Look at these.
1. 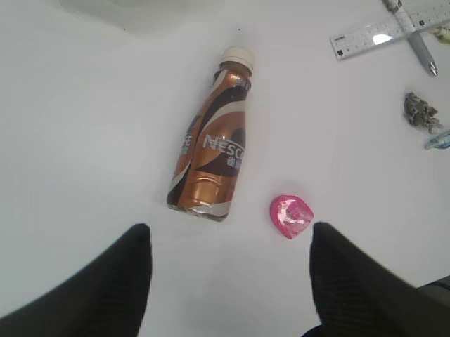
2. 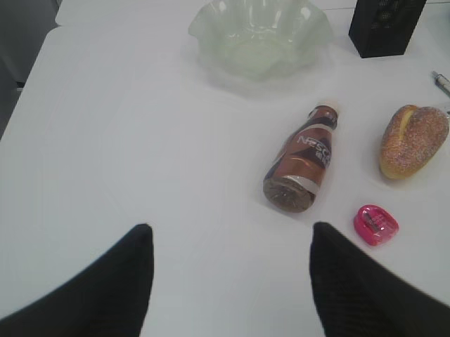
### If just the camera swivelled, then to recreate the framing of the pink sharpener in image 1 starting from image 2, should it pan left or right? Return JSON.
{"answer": "right"}

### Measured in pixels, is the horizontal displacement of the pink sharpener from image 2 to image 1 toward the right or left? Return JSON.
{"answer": "left"}

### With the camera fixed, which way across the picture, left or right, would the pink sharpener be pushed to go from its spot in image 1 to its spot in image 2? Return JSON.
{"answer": "right"}

